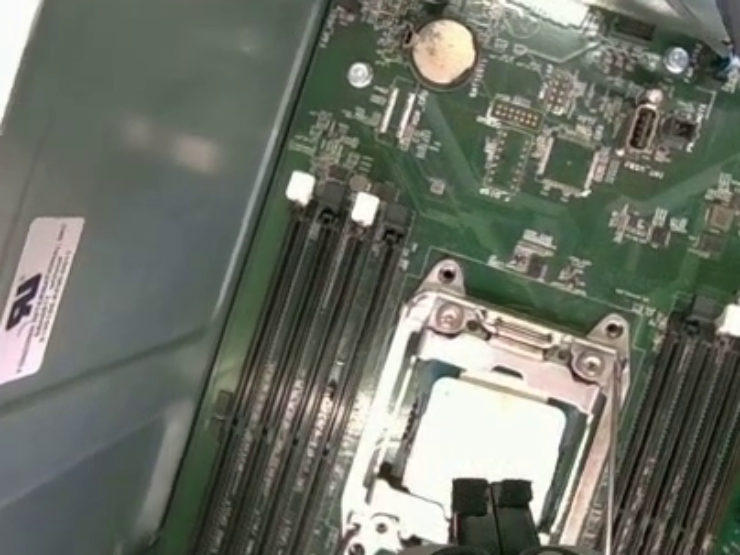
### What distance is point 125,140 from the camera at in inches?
About 5.6 in

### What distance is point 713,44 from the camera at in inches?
About 7.6 in

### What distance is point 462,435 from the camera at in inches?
About 8.9 in

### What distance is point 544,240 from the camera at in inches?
About 8.9 in

